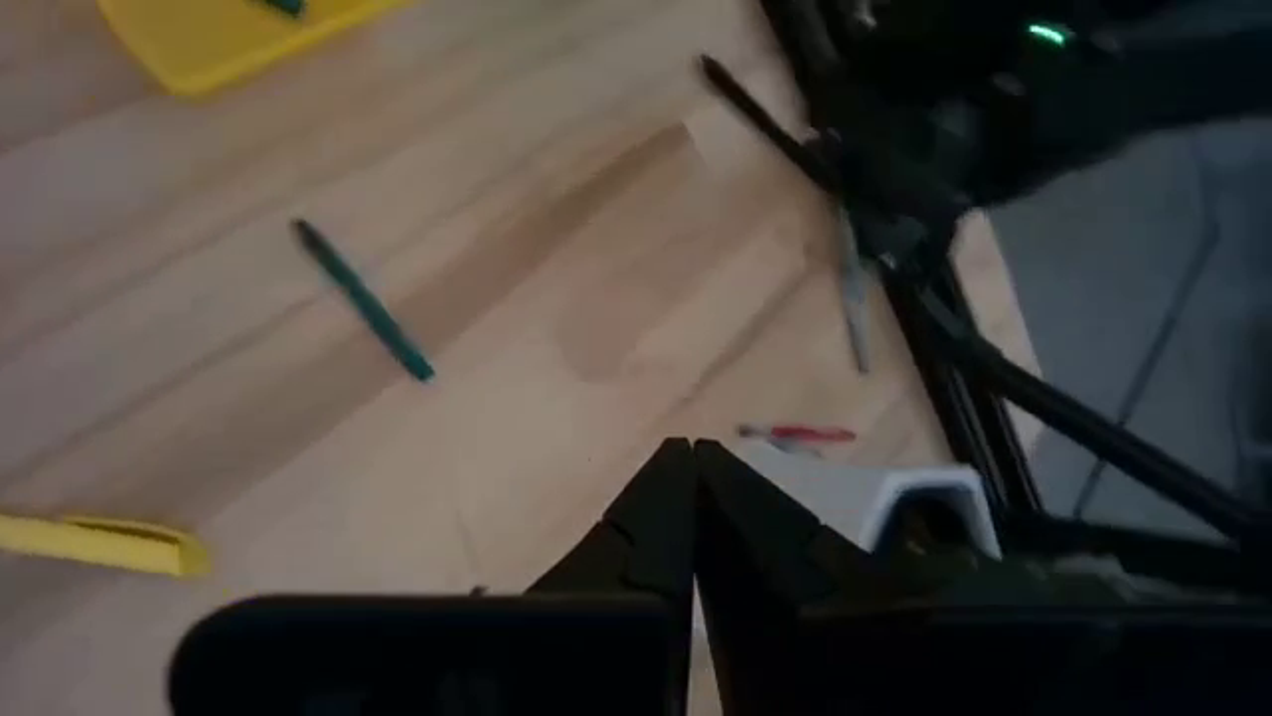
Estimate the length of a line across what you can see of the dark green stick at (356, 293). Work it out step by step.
True span ≈ 9.0 cm
Endpoints: (295, 219), (428, 380)
Span in the image = √((428 - 295)² + (380 - 219)²) = 209 px
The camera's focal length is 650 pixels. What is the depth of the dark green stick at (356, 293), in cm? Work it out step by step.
Depth = focal length · true span / span in the image = 650 · 9.0 / 209 = 28.0 cm
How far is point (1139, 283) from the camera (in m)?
3.11
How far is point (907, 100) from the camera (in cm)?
32.5
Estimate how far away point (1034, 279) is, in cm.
248.2
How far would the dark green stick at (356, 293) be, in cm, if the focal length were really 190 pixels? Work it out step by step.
Depth = focal length · true span / span in the image = 190 · 9.0 / 209 = 8.2 cm
